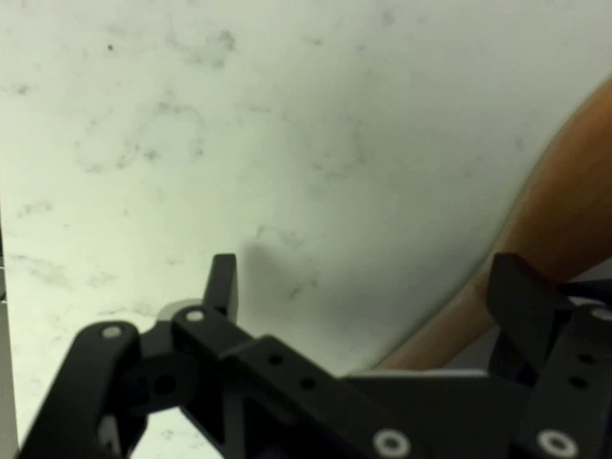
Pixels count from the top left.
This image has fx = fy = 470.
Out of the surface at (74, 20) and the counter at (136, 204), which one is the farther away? the counter at (136, 204)
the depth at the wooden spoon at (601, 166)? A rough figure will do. around 16 centimetres
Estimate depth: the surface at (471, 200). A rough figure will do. around 18 centimetres
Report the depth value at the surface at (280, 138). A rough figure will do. around 16 centimetres
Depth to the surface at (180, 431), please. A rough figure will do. around 23 centimetres
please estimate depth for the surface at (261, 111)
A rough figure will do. around 16 centimetres
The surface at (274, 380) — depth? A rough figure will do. around 9 centimetres
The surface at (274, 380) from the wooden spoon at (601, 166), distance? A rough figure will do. around 14 centimetres
